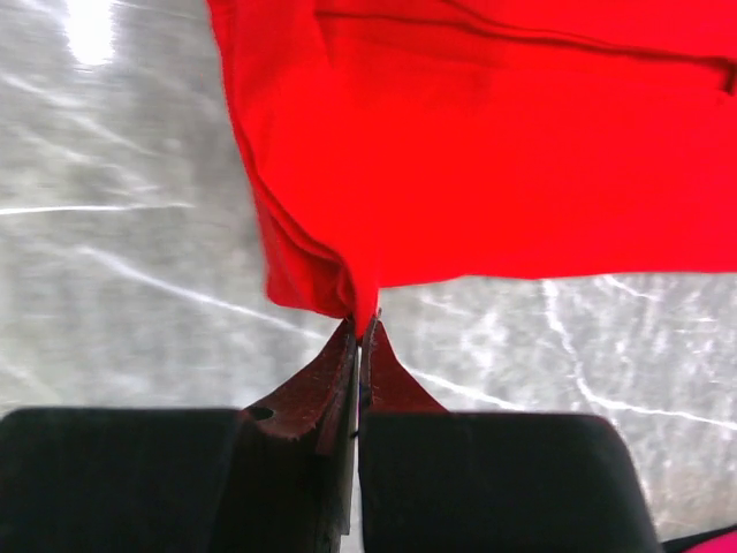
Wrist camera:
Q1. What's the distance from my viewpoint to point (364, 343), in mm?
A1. 120 millimetres.

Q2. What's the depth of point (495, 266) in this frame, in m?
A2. 0.250 metres.

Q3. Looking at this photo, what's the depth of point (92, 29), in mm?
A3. 172 millimetres.

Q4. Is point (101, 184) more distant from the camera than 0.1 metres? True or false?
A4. True.

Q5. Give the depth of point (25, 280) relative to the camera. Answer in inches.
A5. 7.4 inches.

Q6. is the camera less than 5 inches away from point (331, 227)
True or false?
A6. False.

